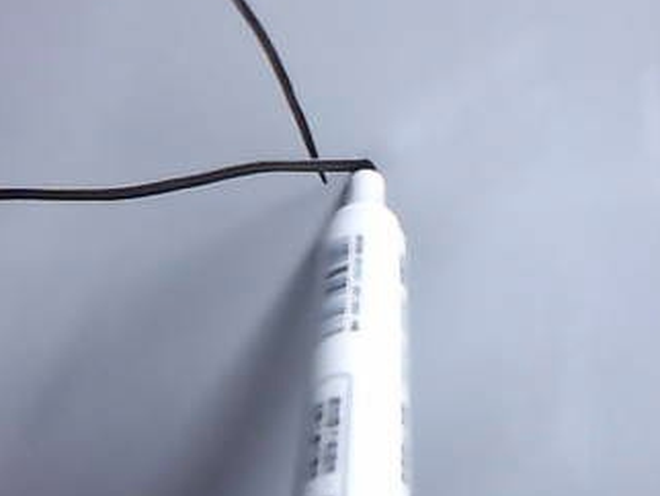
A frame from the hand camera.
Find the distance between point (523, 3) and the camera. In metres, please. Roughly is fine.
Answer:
Close to 0.16 metres.
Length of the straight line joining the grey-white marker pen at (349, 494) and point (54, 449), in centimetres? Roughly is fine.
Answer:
That's roughly 16 centimetres.
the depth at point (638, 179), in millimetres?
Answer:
I'd say 172 millimetres.
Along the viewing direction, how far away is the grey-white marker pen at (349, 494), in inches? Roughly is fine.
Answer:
It's about 4 inches away.
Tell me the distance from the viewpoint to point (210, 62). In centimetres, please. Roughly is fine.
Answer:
About 18 centimetres from the camera.
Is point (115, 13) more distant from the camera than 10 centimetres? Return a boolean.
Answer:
true
